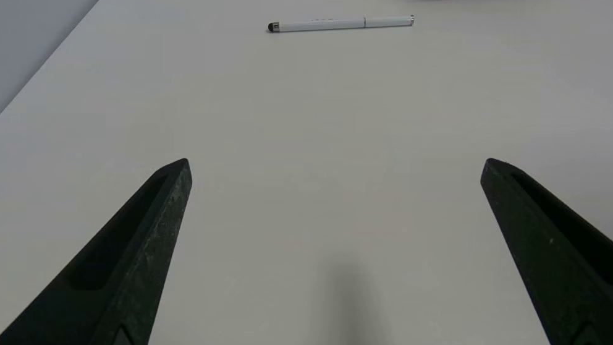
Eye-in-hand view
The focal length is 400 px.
Report the point-to-point distance between point (387, 342) and point (217, 167). Measure in inches. A rough figure will do. Tell me briefly. Somewhere around 6 inches.
Report the point-to-point distance between point (114, 135) and point (324, 214). Measure in inches. A rough figure will do. Tell me briefly. Somewhere around 7 inches.
Report the point-to-point distance between point (0, 284) and point (2, 248). Measure in inches. A rough figure will do. Tell me briefly. Somewhere around 1 inch.
In this image, is point (114, 135) over 24 inches away from the camera? True or false? False.
